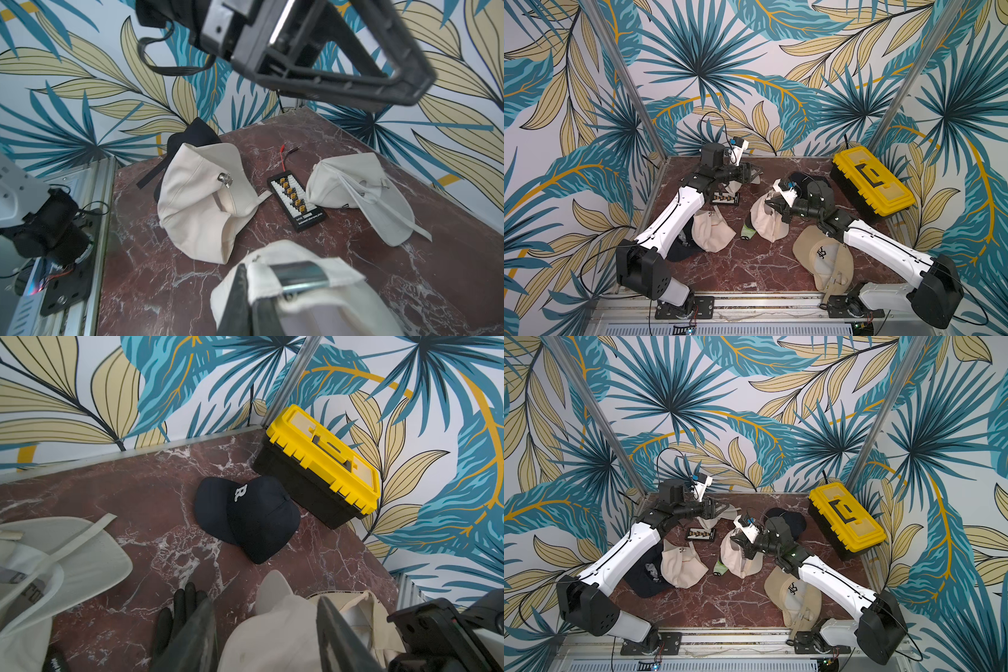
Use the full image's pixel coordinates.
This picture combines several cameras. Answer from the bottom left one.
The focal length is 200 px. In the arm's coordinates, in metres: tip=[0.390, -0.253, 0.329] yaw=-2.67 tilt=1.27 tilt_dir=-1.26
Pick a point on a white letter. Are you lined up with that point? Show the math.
White letter: pixel (240, 492)
Going straight down, the gripper lands at: (162, 666)
Gap right in the picture ≈ 0.061 m
Gap up in the picture ≈ 0.285 m
Picture right, in the arm's axes = (cos(yaw), sin(yaw)) = (cos(-2.67), sin(-2.67)) = (-0.891, -0.454)
Picture up, in the arm's axes = (-sin(yaw), cos(yaw)) = (0.454, -0.891)
Move = gap right * picture right + gap up * picture up = 0.061 * (-0.891, -0.454) + 0.285 * (0.454, -0.891) = (0.075, -0.282) m
New position = tip + move = (0.390, -0.253) + (0.075, -0.282) = (0.465, -0.535) m
Length of the move = sqrt(0.075^2 + (-0.282)^2) = 0.292 m
Lined up (within 0.02 m)? 0.292 >= 0.02, so no
